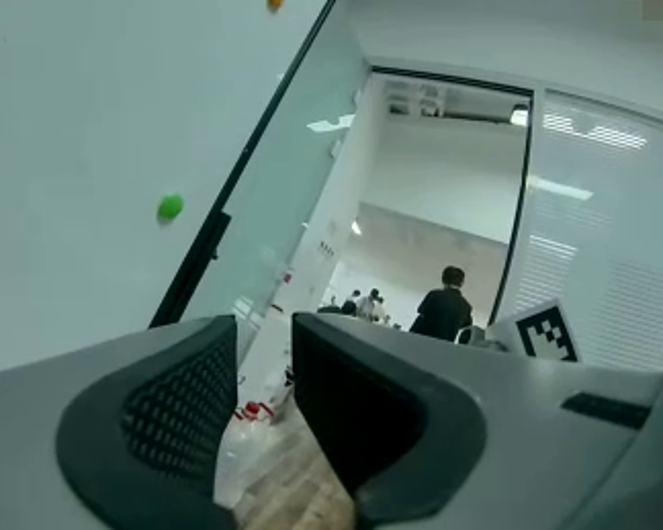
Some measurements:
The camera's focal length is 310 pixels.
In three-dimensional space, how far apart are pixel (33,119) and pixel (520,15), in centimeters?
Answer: About 217.7 cm
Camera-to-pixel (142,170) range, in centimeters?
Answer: About 26.4 cm
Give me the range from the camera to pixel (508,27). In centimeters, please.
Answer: About 133.0 cm
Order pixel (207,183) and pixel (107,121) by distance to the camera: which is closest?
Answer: Pixel (107,121)
